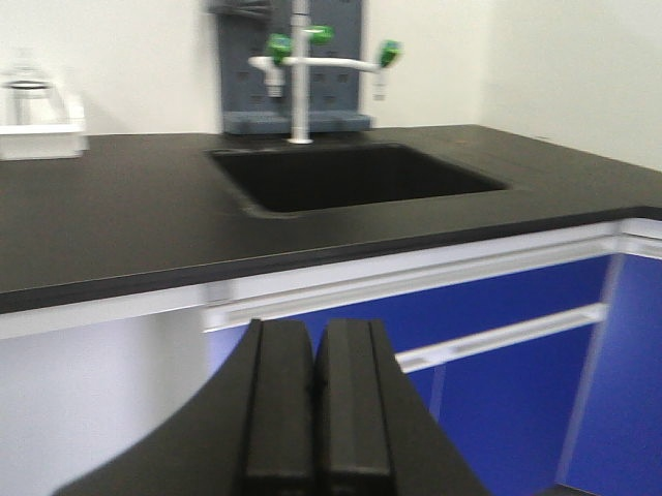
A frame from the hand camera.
### Along the viewing direction, how far away is the white bin seen at (41, 133), in centimeters?
approx. 92.6 centimeters

### Along the viewing direction, how far away is the worktop seen at (125, 217), in centimeters?
approx. 70.9 centimeters

### Along the viewing direction, how far away is point (188, 30), in centimeters?
approx. 118.4 centimeters

### Along the viewing direction, how far away is point (149, 64), in centimeters?
approx. 117.1 centimeters

### Along the viewing direction, how far away is point (398, 277), in centimeters?
approx. 74.7 centimeters

